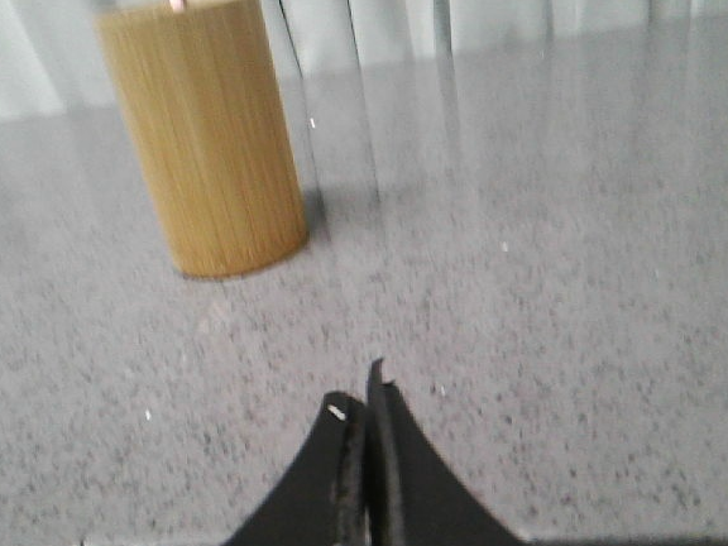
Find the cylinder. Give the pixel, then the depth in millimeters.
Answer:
(207,132), 294 millimeters

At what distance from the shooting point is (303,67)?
0.747 meters

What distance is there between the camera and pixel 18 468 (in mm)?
229

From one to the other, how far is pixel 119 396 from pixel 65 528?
0.065m

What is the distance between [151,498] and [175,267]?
167mm

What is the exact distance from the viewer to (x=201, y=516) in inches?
7.76

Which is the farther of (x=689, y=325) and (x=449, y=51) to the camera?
(x=449, y=51)

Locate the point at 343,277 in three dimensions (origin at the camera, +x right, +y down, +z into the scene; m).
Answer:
(-0.011, 0.002, 0.314)

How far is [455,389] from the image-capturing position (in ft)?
0.755

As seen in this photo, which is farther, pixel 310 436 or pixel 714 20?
pixel 714 20

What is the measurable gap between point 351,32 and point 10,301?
510 mm

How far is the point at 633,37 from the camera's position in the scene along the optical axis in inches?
25.99

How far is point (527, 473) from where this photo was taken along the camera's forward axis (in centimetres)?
19.3

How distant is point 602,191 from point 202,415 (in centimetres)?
24.9

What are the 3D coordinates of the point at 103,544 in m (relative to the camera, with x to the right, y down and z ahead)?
(-0.081, 0.084, 0.194)

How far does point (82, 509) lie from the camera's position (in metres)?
0.207

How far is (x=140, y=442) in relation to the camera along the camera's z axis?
0.231 meters

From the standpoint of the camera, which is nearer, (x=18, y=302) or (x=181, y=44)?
(x=181, y=44)
